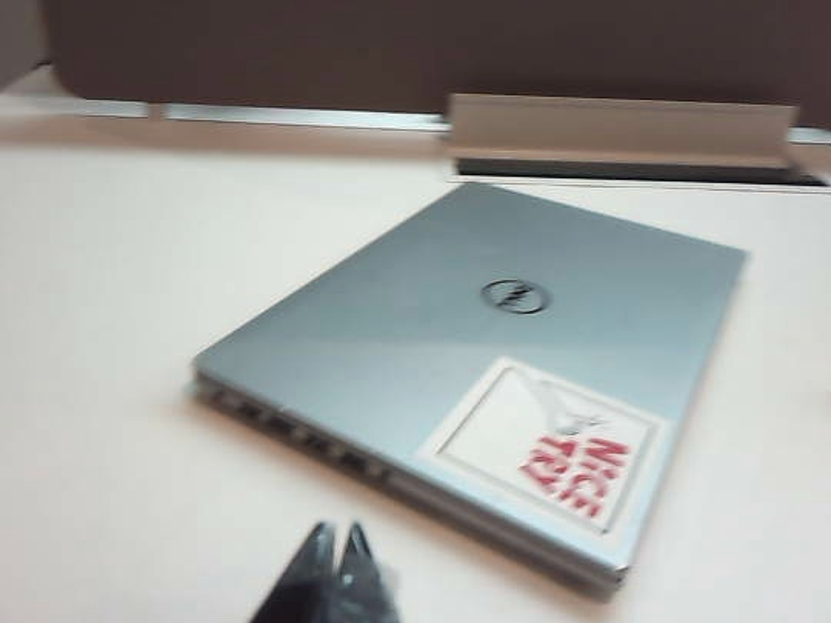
1. Would the gripper be described as being to the right of the white sticker?
no
2. Sideways direction to move the gripper away from the laptop?
left
